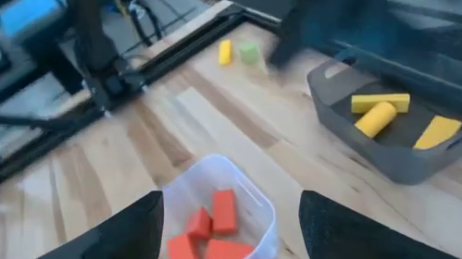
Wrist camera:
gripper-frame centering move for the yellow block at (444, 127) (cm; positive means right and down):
(29.3, 4.4)
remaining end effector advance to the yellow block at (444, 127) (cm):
27.0
